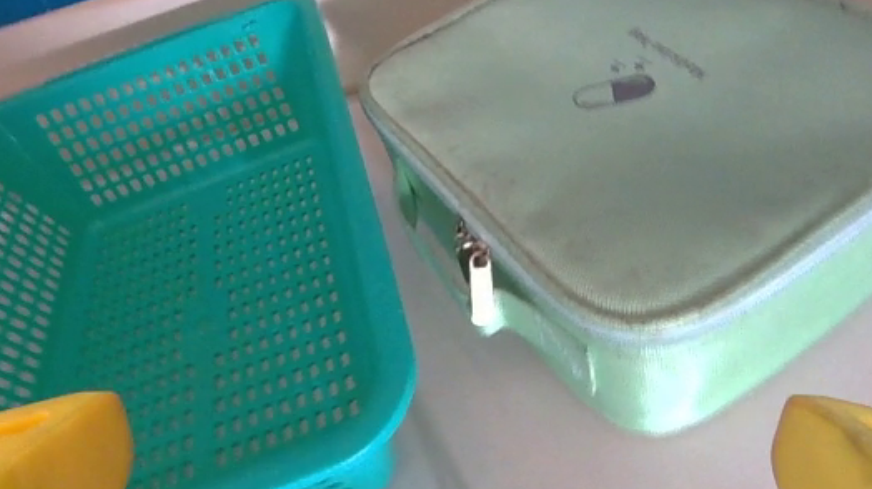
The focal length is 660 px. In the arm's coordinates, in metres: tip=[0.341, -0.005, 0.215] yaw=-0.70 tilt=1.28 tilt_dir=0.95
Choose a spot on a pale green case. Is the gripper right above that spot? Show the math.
Pale green case: at (669, 153)
Where the gripper would land: below the picture
Gap right in the picture ≈ 0.068 m
Gap up in the picture ≈ 0.174 m
Picture right, in the arm's axes = (cos(yaw), sin(yaw)) = (cos(-0.70), sin(-0.70)) = (0.765, -0.644)
Picture up, in the arm's axes = (-sin(yaw), cos(yaw)) = (0.644, 0.765)
Move = gap right · picture right + gap up · picture up = 0.068 · (0.765, -0.644) + 0.174 · (0.644, 0.765) = (0.164, 0.089) m
Target = tip + move = (0.341, -0.005) + (0.164, 0.089) = (0.505, 0.084) m
Length of the move = √(0.164² + 0.089²) = 0.187 m
Lined up (within 0.02 m)? 0.187 ≥ 0.02, so no
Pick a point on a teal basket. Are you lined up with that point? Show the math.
Teal basket: at (148, 228)
Where the gripper would land: below the picture
Gap right in the picture ≈ -0.278 m
Gap up in the picture ≈ 0.279 m
Picture right, in the arm's axes = (cos(yaw), sin(yaw)) = (cos(-0.70), sin(-0.70)) = (0.765, -0.644)
Picture up, in the arm's axes = (-sin(yaw), cos(yaw)) = (0.644, 0.765)
Move = gap right · picture right + gap up · picture up = -0.278 · (0.765, -0.644) + 0.279 · (0.644, 0.765) = (-0.033, 0.392) m
Target = tip + move = (0.341, -0.005) + (-0.033, 0.392) = (0.308, 0.387) m
Length of the move = √((-0.033)² + 0.392²) = 0.393 m
Lined up (within 0.02 m)? 0.393 ≥ 0.02, so no
